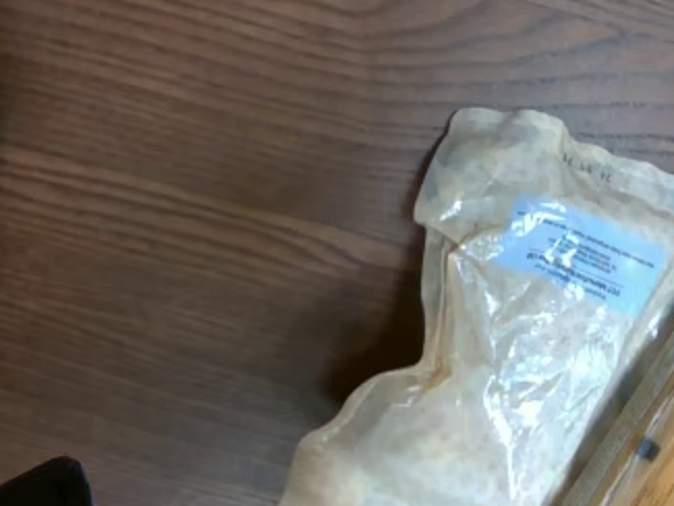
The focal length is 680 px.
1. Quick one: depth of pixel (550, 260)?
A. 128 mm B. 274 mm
B
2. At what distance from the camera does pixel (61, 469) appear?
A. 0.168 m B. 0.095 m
B
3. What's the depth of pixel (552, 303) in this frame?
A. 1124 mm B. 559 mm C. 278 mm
C
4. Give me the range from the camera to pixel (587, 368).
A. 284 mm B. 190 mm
A
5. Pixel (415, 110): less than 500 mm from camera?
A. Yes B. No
A
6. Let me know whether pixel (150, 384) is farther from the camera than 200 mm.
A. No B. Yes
B
